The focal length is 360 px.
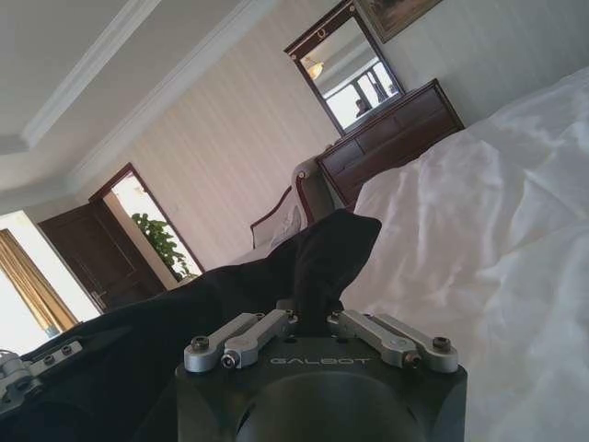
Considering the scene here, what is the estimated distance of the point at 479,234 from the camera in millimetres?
564

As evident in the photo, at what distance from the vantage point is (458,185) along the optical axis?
80.3cm

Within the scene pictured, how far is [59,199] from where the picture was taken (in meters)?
4.37

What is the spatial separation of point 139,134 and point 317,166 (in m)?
2.25

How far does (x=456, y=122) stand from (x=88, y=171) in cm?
413.5

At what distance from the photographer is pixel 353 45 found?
10.412 ft

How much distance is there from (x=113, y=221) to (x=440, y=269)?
4.78m

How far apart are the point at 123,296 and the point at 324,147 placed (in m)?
2.89

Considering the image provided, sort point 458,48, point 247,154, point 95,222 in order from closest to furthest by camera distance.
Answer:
point 458,48 → point 247,154 → point 95,222

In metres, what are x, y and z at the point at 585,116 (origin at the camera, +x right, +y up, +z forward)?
(0.612, 0.223, 0.739)

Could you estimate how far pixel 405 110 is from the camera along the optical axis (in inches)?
110.72

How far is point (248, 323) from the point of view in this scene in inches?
6.20

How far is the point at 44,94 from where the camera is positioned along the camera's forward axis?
297.1 centimetres

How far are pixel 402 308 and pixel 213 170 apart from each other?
368.9 cm

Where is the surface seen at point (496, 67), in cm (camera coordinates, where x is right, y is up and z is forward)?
(170.2, 129.1, 293.9)

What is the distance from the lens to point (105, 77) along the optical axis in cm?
306.4

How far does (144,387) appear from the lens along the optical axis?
0.783 feet

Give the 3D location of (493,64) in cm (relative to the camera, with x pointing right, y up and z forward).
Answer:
(167.8, 131.3, 293.6)

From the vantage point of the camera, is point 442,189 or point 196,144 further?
point 196,144

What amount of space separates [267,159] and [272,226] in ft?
2.27

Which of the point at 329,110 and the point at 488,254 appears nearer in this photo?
the point at 488,254

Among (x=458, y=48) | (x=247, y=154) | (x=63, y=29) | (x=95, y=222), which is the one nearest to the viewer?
(x=63, y=29)

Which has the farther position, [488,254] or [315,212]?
[315,212]
